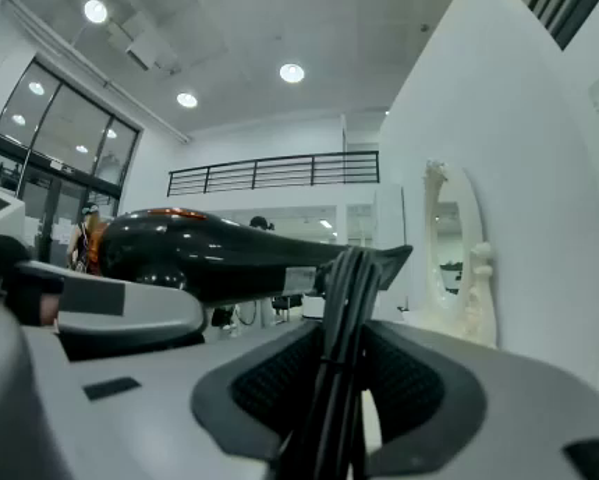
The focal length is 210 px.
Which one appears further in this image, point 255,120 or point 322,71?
point 255,120

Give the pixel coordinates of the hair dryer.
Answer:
(205, 246)

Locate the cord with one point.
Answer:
[336, 331]

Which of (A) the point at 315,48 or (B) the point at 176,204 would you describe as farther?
(B) the point at 176,204

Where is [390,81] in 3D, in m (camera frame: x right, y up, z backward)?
(1.852, 3.432, -3.518)

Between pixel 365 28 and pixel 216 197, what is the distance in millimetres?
4932

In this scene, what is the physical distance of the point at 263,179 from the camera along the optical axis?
4.809 m

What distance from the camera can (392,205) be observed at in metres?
1.810

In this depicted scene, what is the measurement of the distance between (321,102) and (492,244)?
5089 millimetres

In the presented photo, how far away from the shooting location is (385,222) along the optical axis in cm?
182.2

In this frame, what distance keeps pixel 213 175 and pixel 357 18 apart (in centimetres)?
477.3

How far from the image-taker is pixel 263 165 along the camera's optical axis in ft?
15.989

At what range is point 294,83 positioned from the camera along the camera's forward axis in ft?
13.361

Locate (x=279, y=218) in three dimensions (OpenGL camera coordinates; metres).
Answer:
(-0.473, 0.493, -4.924)

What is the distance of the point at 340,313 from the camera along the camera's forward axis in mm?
105

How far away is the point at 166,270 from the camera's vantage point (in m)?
0.171

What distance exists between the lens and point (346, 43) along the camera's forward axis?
120.22 inches

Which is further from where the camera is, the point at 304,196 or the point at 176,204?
the point at 176,204

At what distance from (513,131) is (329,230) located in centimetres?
425.5
